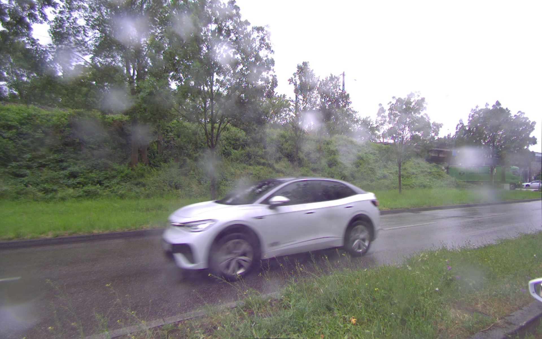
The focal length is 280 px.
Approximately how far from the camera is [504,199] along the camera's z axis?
821 inches

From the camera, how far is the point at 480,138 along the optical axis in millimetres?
30675

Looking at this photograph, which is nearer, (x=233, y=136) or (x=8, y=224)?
(x=8, y=224)

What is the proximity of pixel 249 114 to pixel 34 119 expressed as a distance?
14.8m

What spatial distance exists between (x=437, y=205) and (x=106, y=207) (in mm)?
16823

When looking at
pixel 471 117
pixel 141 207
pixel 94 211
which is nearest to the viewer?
pixel 94 211

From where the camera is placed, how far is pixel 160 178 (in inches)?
610

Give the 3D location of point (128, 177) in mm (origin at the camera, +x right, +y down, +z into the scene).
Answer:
(-8218, 305, 15828)

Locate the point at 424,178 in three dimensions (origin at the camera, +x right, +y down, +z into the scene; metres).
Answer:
(14.77, 0.65, 27.08)

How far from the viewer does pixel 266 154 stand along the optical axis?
73.9ft

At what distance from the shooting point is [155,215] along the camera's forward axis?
955 cm

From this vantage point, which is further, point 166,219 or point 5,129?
point 5,129

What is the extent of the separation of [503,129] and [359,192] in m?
28.7

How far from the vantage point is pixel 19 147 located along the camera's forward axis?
15.4m

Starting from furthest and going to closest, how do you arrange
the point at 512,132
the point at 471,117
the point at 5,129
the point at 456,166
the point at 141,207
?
the point at 456,166, the point at 471,117, the point at 512,132, the point at 5,129, the point at 141,207

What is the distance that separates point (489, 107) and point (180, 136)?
3104 cm

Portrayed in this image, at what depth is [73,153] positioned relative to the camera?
16.0 meters

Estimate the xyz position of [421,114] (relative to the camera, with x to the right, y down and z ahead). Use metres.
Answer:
(10.93, -4.06, 20.46)

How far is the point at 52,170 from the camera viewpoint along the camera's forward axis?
14.4 metres

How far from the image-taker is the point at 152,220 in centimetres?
888

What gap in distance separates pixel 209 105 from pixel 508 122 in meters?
30.7

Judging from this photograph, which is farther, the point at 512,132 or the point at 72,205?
the point at 512,132

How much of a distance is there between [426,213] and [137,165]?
1726 cm
